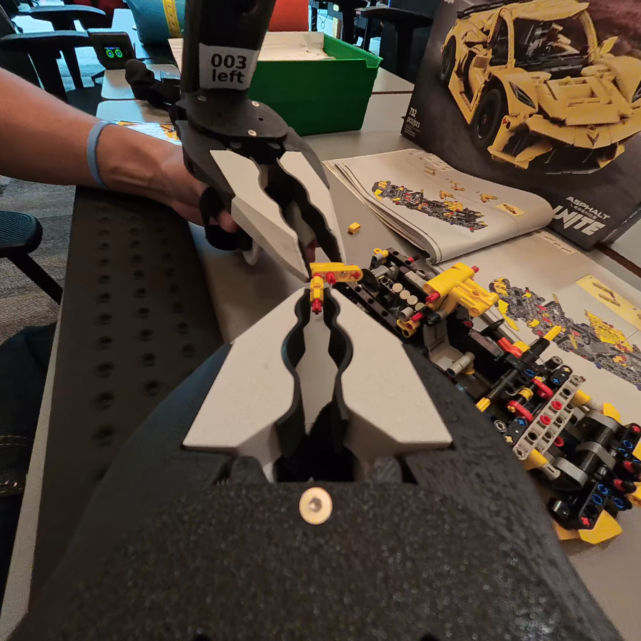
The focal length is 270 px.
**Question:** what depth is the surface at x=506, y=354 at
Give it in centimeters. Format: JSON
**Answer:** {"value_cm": 18.4}

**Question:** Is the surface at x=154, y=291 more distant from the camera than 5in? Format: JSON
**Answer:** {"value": true}

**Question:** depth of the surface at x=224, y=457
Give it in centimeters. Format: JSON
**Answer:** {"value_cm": 6.2}

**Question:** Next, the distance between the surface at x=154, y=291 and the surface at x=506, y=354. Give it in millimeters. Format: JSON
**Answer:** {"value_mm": 266}

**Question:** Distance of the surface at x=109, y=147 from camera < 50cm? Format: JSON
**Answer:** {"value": true}

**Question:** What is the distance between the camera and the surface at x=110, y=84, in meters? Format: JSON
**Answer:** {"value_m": 0.570}

